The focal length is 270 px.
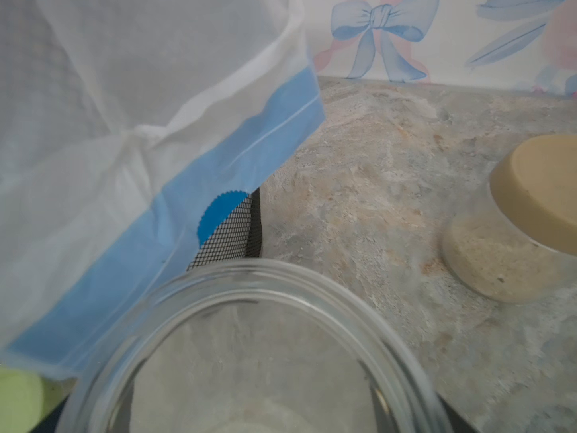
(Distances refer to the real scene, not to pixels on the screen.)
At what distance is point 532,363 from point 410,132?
0.265 meters

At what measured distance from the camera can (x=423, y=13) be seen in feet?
1.319

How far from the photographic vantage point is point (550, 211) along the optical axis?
185 millimetres

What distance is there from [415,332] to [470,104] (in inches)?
13.01

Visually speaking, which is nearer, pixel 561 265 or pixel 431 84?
pixel 561 265

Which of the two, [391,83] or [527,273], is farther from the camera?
[391,83]

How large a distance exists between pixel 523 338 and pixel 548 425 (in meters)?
0.055

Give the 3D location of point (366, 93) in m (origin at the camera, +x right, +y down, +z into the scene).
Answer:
(0.121, -0.182, 0.437)

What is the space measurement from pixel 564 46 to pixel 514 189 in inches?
13.99

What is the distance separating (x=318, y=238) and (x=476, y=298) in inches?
5.92

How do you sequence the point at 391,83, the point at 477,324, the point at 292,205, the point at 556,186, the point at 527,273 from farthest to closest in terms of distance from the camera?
the point at 391,83 → the point at 292,205 → the point at 477,324 → the point at 527,273 → the point at 556,186

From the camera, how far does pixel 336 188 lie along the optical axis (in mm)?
341

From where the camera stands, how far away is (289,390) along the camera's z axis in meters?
0.124

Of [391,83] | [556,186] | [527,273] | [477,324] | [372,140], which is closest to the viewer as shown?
[556,186]

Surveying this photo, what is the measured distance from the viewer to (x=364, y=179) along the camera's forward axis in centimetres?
34.7

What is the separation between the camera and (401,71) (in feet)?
1.529

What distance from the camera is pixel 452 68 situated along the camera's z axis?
0.448 meters

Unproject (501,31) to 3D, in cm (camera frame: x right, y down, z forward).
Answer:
(29.1, -23.9, 40.2)

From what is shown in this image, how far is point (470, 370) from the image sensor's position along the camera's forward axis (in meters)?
0.239

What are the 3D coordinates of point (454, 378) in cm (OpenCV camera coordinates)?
(13.1, 12.1, 23.6)

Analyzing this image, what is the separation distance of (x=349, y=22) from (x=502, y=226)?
37.0 cm

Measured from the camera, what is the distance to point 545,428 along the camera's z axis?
0.220m

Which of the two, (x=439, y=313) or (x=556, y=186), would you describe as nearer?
(x=556, y=186)
